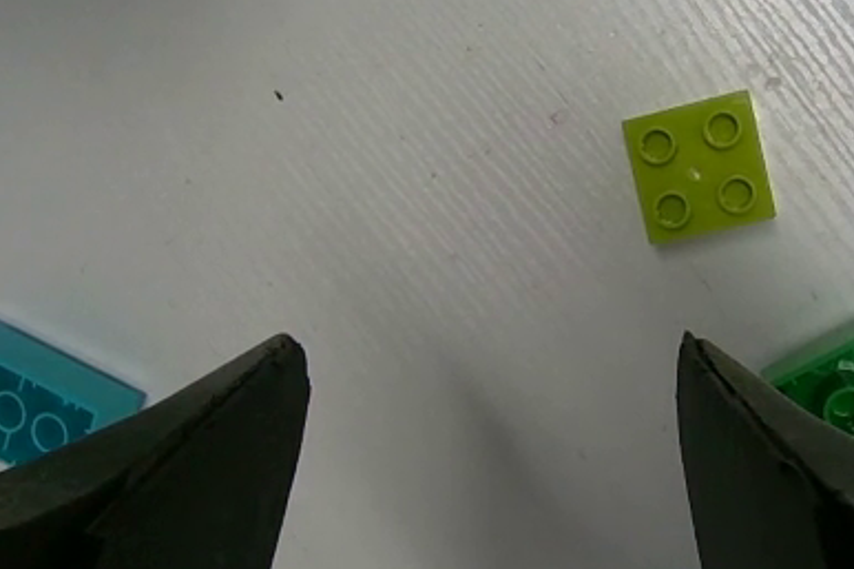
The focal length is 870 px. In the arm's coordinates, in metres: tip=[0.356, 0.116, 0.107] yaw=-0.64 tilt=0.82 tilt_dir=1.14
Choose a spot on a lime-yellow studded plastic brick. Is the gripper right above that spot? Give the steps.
Lime-yellow studded plastic brick: pixel (695, 153)
Going straight down, the gripper lands at: (580, 291)
Offset right in the picture ≈ 0.031 m
Offset up in the picture ≈ 0.038 m
Picture right, in the arm's axes = (cos(yaw), sin(yaw)) = (cos(-0.64), sin(-0.64)) = (0.802, -0.597)
Picture up, in the arm's axes = (-sin(yaw), cos(yaw)) = (0.597, 0.802)
Move = offset right × picture right + offset up × picture up = 0.031 × (0.802, -0.597) + 0.038 × (0.597, 0.802) = (0.048, 0.012) m
New position = tip + move = (0.356, 0.116) + (0.048, 0.012) = (0.404, 0.128) m
Length of the move = √(0.048² + 0.012²) = 0.049 m
Lined up (within 0.02 m)? 0.049 ≥ 0.02, so no
